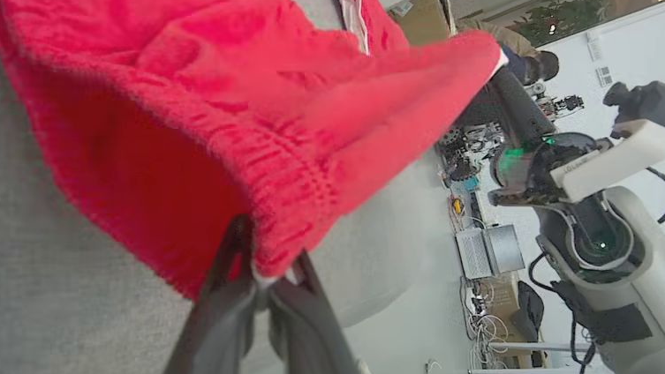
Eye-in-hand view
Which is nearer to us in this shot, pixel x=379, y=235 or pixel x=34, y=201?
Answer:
Pixel x=34, y=201
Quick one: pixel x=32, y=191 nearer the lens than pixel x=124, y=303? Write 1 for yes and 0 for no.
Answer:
1
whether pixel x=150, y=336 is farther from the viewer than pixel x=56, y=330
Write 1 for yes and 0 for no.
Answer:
1
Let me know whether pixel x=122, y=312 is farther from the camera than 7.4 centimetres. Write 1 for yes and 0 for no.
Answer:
1
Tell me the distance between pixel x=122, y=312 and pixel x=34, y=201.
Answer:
5.1 centimetres
